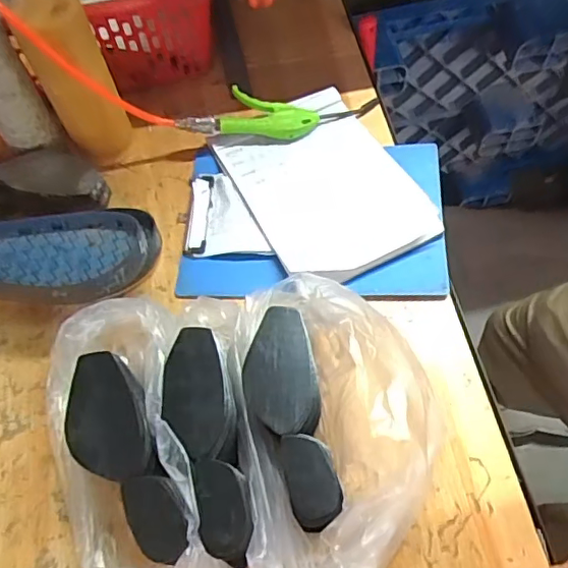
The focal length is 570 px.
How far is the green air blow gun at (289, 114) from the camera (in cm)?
75.5
